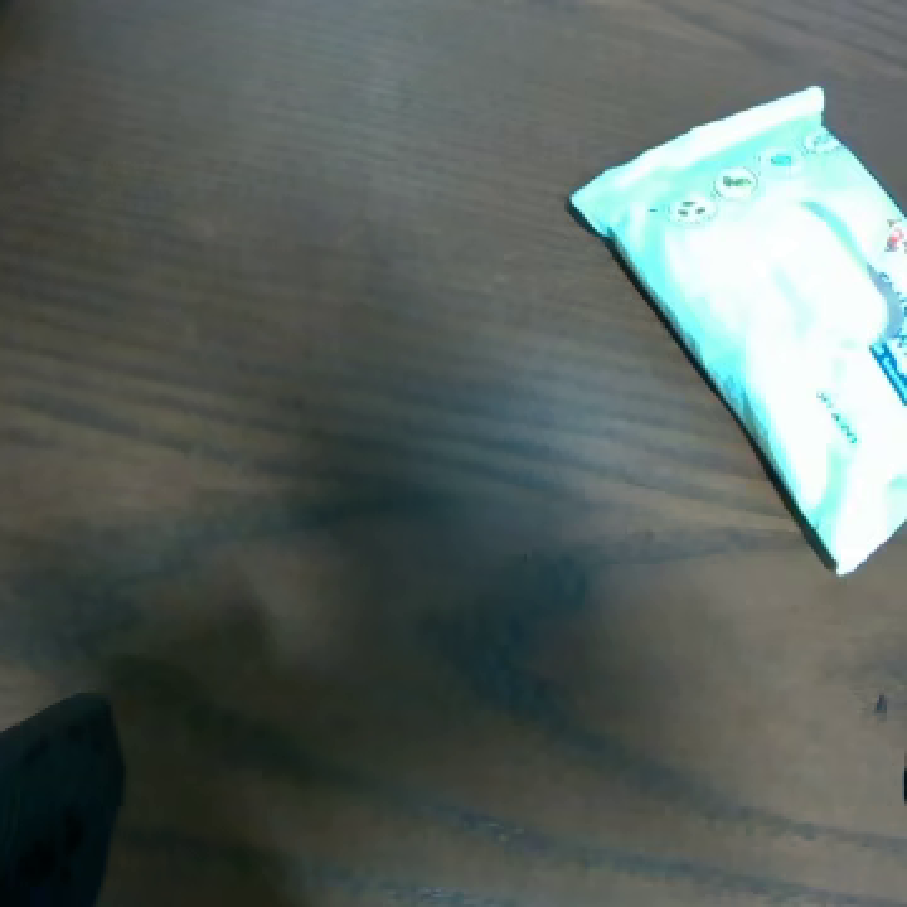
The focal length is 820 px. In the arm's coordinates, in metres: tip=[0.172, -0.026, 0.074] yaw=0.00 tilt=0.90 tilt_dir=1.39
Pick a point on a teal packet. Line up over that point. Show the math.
Teal packet: at (860, 356)
Spot straight below the gripper: (408, 781)
Gap right in the image ≈ 0.103 m
Gap up in the image ≈ 0.100 m
Image right, in the arm's axes = (cos(yaw), sin(yaw)) = (cos(0.00), sin(0.00)) = (1.000, 0.000)
Image up, in the arm's axes = (-sin(yaw), cos(yaw)) = (0.000, 1.000)
Move = gap right × image right + gap up × image up = 0.103 × (1.000, 0.000) + 0.100 × (0.000, 1.000) = (0.103, 0.100) m
Goal = tip + move = (0.172, -0.026) + (0.103, 0.100) = (0.275, 0.074) m
Distance to move = √(0.103² + 0.100²) = 0.144 m
Lined up to begin with (within 0.02 m)? 0.144 ≥ 0.02, so no
